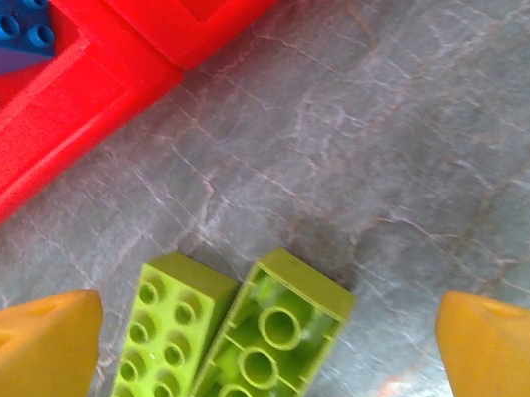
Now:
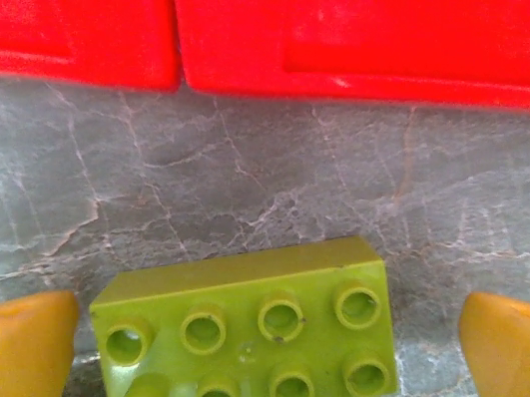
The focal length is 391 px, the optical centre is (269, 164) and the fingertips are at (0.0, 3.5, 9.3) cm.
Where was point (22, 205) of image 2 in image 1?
[176, 206]
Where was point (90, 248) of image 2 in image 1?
[219, 210]
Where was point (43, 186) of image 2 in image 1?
[179, 189]
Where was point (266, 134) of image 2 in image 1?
[268, 76]
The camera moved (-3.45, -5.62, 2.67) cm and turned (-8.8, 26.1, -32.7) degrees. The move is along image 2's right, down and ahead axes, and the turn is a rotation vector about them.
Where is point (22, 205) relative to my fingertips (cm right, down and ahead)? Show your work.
Match in image 1: (176, 206)
Lens distortion: small
Corrected for the turn = (176, 206) rotated by (8.8, -26.1, 32.7) degrees = (-35, 19)
Shift in y = 19 - 205 = -186 px
Pixels from centre = 19 - 164 = -145 px
Depth = (focal length × move down - pixels from centre × move ahead) / shift = (391 × (-5.62) - (-145) × 2.67) / (-186) = (-2197.42 - (-387.15)) / (-186) = -1810.27 / (-186) = 9.7 cm
Right of the camera = (x - centre x) × depth / focal length = (22 - 269) × 9.7 / 391 = -6.1 cm
Down from the camera = (y - centre y) × depth / focal length = (205 - 164) × 9.7 / 391 = 1.0 cm
Offset = (right, down, depth) - fingertips = (-6.1, 1.0, 9.7) - (0.0, 3.5, 9.3) = (-6.1, -2.5, 0.4) cm
Between the fingers? no
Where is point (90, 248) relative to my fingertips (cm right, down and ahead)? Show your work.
Match in image 1: (219, 210)
Lens distortion: small
Corrected for the turn = (219, 210) rotated by (8.8, -26.1, 32.7) degrees = (19, 57)
Shift in y = 57 - 248 = -191 px
Pixels from centre = 57 - 164 = -107 px
Depth = (focal length × move down - pixels from centre × move ahead) / shift = (391 × (-5.62) - (-107) × 2.67) / (-191) = (-2197.42 - (-285.69)) / (-191) = -1911.73 / (-191) = 10.0 cm
Right of the camera = (x - centre x) × depth / focal length = (90 - 269) × 10.0 / 391 = -4.6 cm
Down from the camera = (y - centre y) × depth / focal length = (248 - 164) × 10.0 / 391 = 2.1 cm
Offset = (right, down, depth) - fingertips = (-4.6, 2.1, 10.0) - (0.0, 3.5, 9.3) = (-4.6, -1.4, 0.7) cm
Between the fingers? maybe
